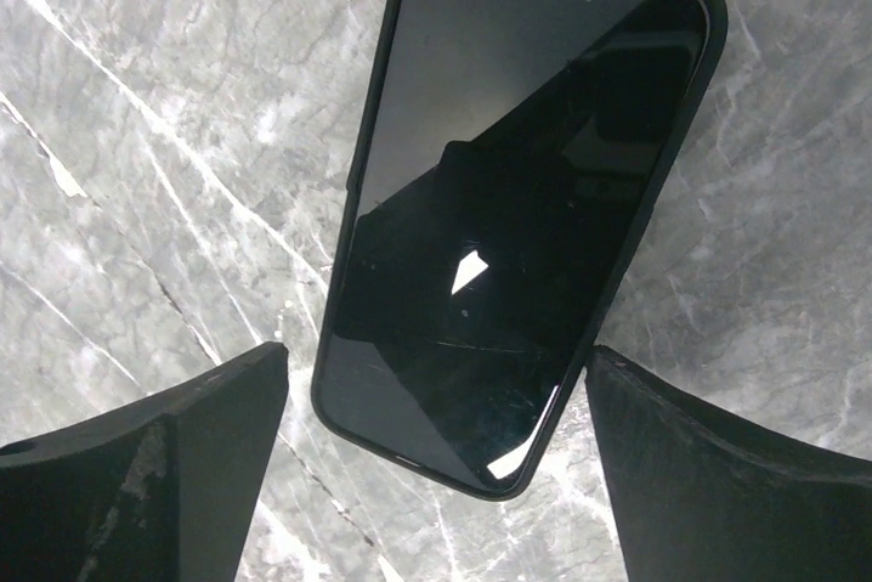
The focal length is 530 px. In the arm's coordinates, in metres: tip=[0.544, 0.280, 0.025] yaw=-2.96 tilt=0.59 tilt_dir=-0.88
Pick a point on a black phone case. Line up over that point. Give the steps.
Black phone case: pixel (705, 67)
Spot straight below the gripper: (446, 340)
Offset right in the picture ~ 0.061 m
Offset up in the picture ~ 0.075 m
Picture right, in the arm's axes = (cos(yaw), sin(yaw)) = (cos(-2.96), sin(-2.96)) = (-0.984, -0.181)
Picture up, in the arm's axes = (-sin(yaw), cos(yaw)) = (0.181, -0.984)
Move = offset right * picture right + offset up * picture up = 0.061 * (-0.984, -0.181) + 0.075 * (0.181, -0.984) = (-0.046, -0.085) m
Goal = tip + move = (0.544, 0.280) + (-0.046, -0.085) = (0.498, 0.195) m
Length of the move = sqrt((-0.046)**2 + (-0.085)**2) = 0.097 m
Already lined up (within 0.02 m)? 0.097 >= 0.02, so no
